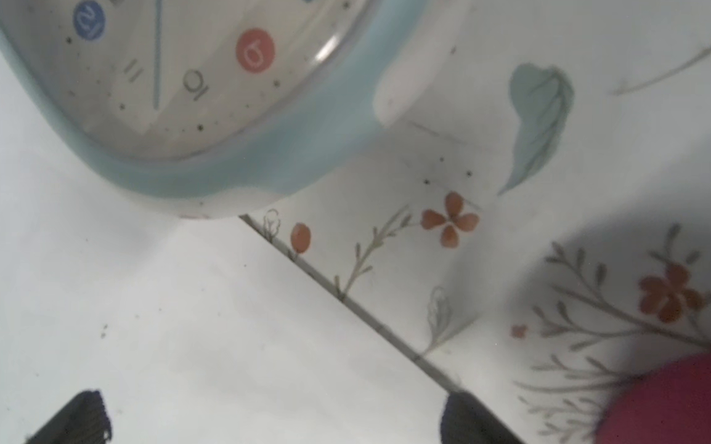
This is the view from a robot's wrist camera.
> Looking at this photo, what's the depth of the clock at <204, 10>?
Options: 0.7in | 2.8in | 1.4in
2.8in
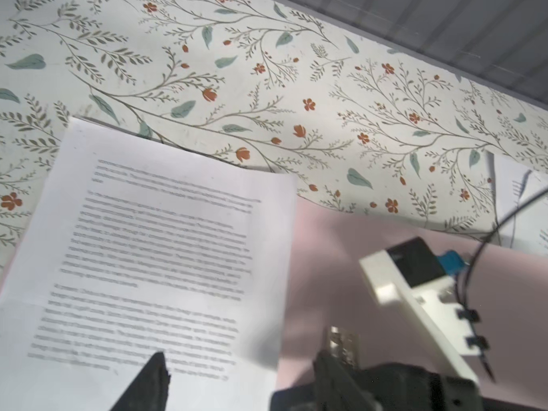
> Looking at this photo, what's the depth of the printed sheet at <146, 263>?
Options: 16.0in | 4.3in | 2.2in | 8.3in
8.3in
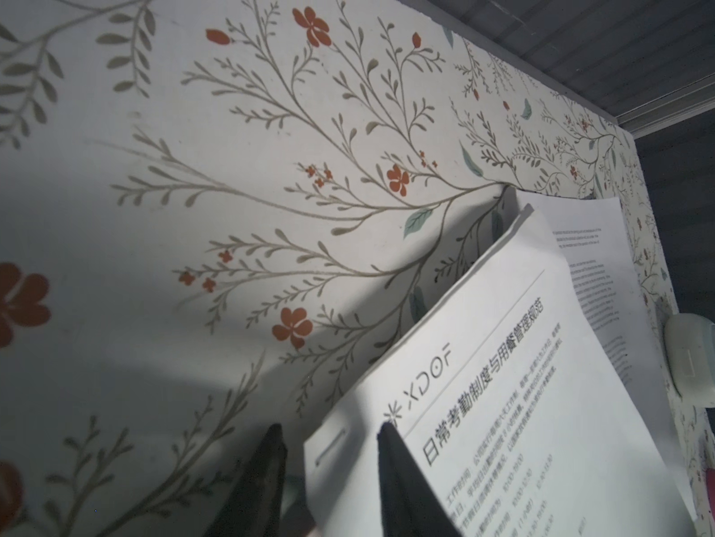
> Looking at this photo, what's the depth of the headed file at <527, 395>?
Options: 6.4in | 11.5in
6.4in
